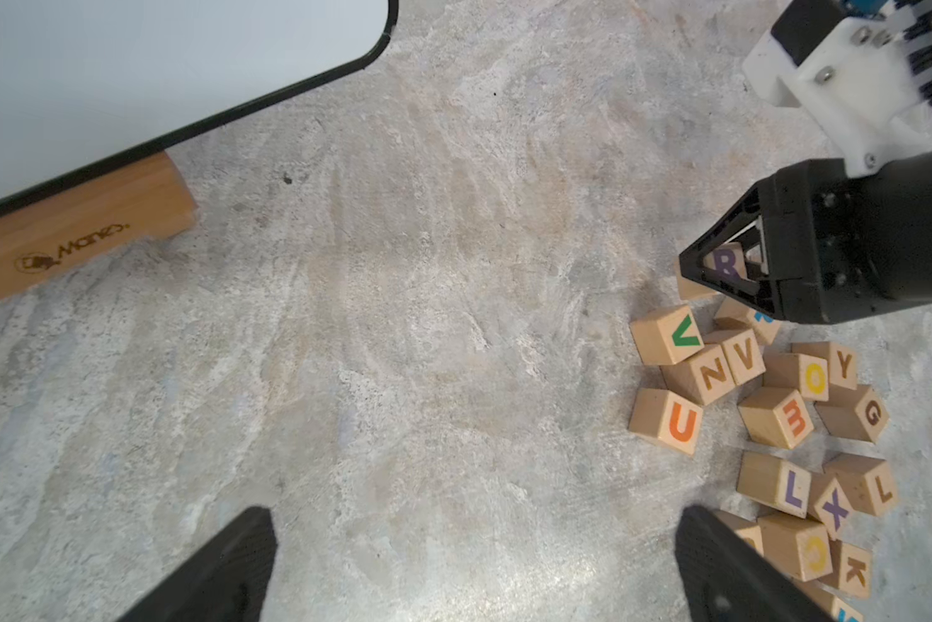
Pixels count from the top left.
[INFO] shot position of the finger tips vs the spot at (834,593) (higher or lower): Higher.
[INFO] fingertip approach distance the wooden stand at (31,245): 8.1 cm.
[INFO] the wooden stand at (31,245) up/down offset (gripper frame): Up: 3.0 cm.
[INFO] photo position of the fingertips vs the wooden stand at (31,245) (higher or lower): Lower.
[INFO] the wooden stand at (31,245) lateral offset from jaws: Left: 16.2 cm.
